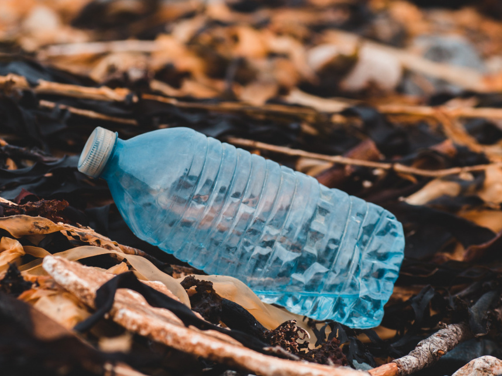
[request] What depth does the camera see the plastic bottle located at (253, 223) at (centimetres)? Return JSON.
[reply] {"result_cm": 32.8}
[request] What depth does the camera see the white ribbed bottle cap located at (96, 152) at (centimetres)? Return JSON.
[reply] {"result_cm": 29.2}
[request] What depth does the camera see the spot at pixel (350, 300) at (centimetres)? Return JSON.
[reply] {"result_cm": 34.1}
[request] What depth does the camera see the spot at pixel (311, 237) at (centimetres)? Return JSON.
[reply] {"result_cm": 33.8}
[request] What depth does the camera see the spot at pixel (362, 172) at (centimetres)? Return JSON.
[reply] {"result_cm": 42.4}
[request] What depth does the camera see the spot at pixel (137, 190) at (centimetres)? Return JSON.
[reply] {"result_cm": 31.2}
